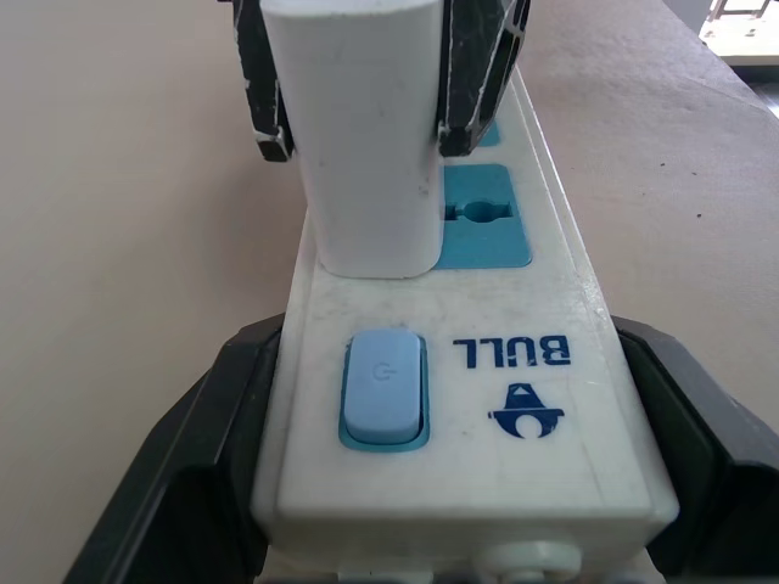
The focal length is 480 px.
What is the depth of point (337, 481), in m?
0.065
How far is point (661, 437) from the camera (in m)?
0.070
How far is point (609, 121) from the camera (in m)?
0.194
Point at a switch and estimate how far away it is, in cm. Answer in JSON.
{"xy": [382, 392], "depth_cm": 7.1}
